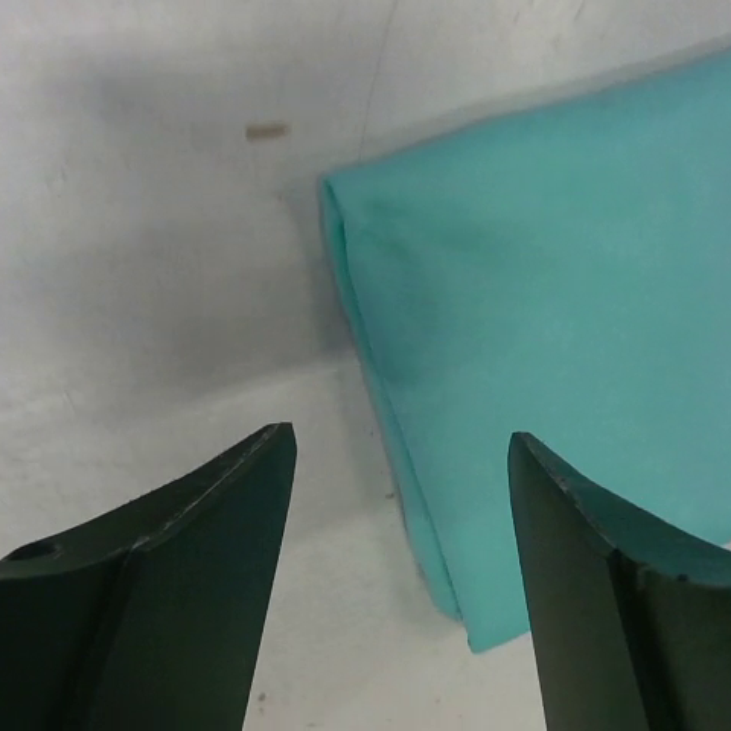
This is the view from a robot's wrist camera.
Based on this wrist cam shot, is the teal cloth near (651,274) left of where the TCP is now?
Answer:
no
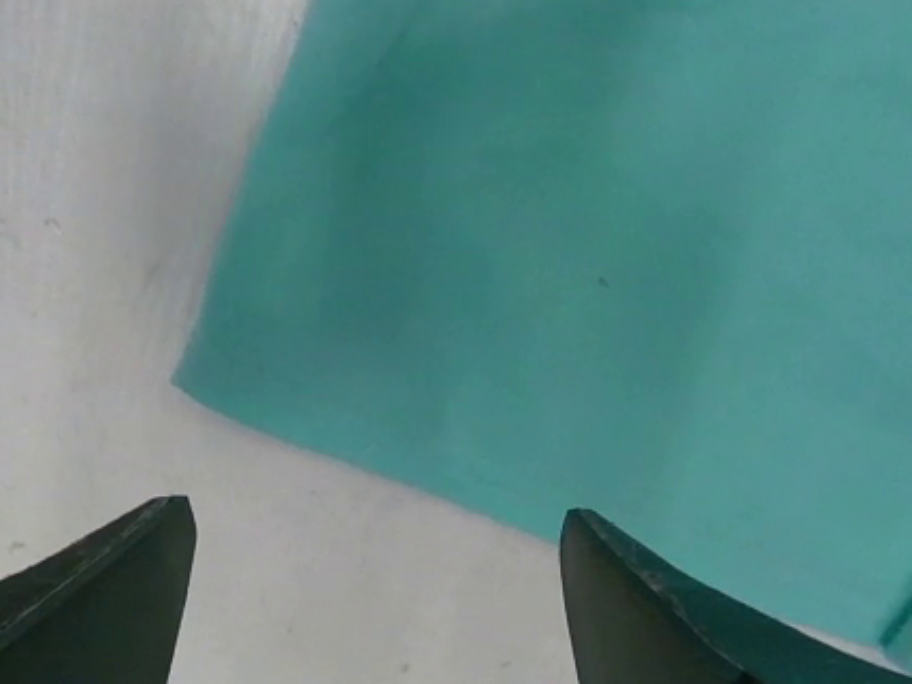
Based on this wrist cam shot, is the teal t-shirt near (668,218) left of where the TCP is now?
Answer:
no
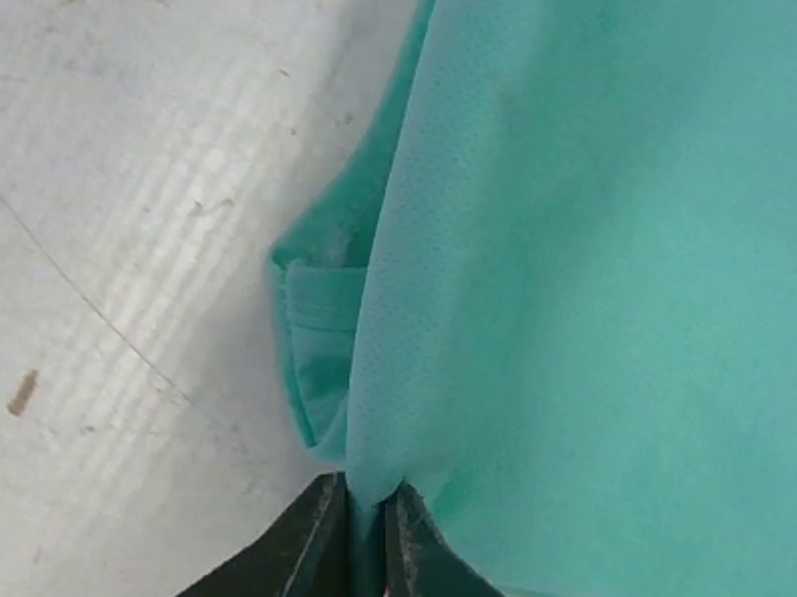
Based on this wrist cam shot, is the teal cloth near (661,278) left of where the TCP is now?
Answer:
no
